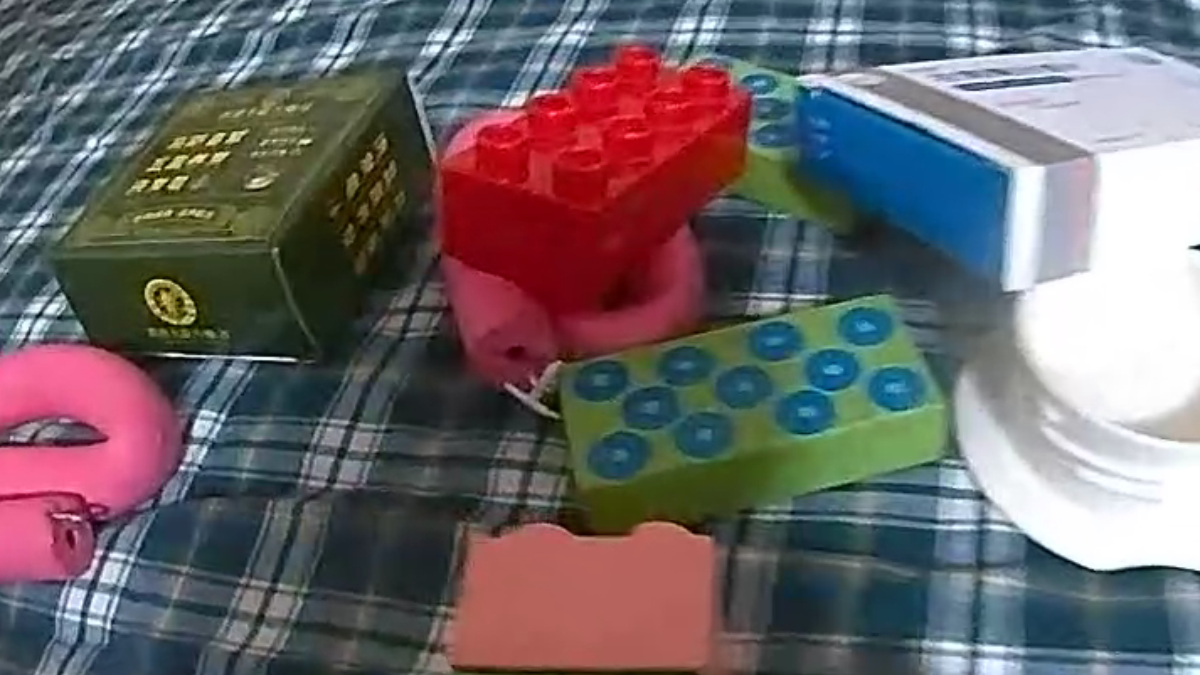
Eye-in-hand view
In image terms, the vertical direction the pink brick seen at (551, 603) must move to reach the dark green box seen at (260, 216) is up.
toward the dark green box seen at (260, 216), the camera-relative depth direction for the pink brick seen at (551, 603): farther
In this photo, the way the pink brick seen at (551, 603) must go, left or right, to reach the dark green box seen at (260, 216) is left.
